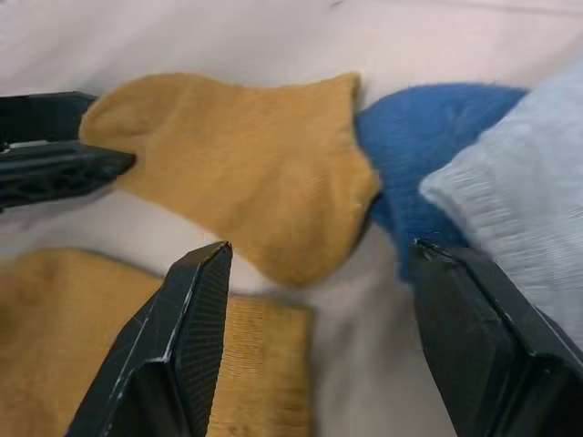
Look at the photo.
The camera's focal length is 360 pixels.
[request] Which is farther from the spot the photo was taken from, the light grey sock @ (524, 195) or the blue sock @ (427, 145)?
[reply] That's the blue sock.
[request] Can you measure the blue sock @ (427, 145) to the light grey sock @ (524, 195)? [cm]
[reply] approx 3.8 centimetres
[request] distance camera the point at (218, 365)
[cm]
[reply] It's roughly 8.3 centimetres from the lens.
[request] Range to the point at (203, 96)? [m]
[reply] Around 0.181 metres.
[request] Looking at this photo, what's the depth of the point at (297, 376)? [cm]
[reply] About 11.2 centimetres.
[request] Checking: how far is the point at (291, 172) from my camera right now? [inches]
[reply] 5.4 inches or so.
